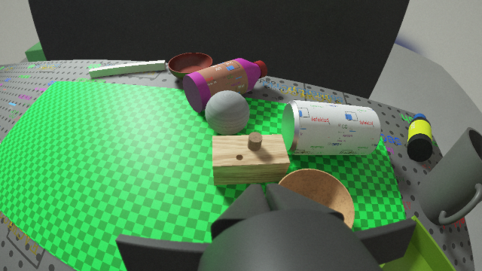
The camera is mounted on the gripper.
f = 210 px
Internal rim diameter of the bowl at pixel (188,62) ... 3.1 inches
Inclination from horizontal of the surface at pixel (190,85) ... 90°
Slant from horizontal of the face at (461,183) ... 89°
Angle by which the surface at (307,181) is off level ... 68°
